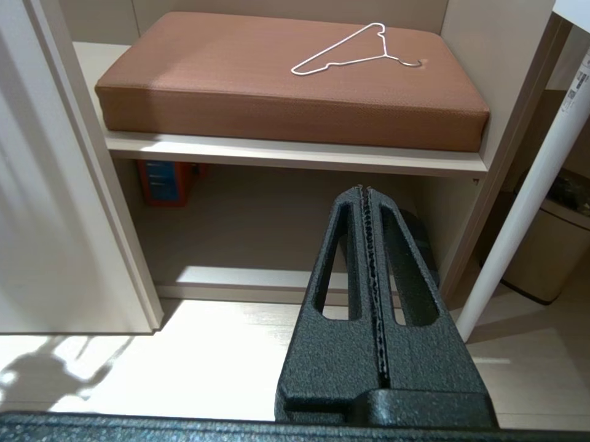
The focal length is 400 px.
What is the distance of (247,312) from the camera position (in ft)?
3.153

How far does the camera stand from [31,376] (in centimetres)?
84.2

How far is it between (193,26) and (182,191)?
41.9 cm

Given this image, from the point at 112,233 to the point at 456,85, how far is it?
684 millimetres

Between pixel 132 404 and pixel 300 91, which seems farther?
pixel 132 404

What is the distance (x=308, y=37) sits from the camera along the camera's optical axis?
0.888 m

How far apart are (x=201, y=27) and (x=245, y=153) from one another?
1.287 feet

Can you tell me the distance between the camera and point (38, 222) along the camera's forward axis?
2.286 feet

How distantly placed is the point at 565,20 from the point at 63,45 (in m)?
0.664

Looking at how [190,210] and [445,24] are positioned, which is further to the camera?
[190,210]

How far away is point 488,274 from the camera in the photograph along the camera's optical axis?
2.371ft

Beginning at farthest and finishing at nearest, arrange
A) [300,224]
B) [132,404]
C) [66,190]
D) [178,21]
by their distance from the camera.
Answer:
[300,224] → [178,21] → [132,404] → [66,190]

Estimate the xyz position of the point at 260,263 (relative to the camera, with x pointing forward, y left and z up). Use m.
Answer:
(0.999, 0.084, -0.108)

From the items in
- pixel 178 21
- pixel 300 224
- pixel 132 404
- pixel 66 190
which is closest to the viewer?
pixel 66 190

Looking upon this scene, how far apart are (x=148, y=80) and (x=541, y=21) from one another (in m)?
0.621

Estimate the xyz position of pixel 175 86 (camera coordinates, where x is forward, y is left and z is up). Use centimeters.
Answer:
(69.0, 20.3, 23.0)

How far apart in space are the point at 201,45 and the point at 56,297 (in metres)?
0.590

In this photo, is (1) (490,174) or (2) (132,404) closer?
(1) (490,174)

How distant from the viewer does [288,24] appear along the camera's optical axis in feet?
3.115

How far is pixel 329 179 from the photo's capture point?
1222mm

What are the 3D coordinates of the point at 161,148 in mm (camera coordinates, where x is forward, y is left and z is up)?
(710, 232, 126)

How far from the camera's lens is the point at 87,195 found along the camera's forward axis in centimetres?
65.8

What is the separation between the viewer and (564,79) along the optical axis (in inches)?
22.43
